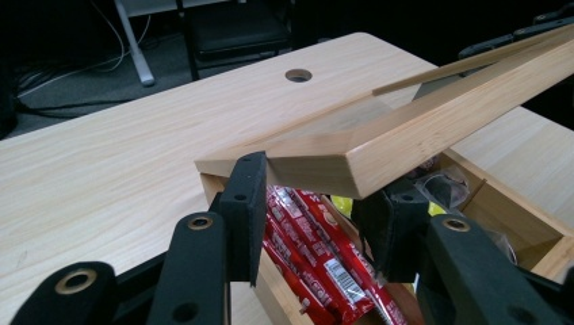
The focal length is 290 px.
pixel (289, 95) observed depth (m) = 0.497
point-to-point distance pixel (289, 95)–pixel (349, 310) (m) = 0.367
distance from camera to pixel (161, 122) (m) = 0.441
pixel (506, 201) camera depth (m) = 0.259
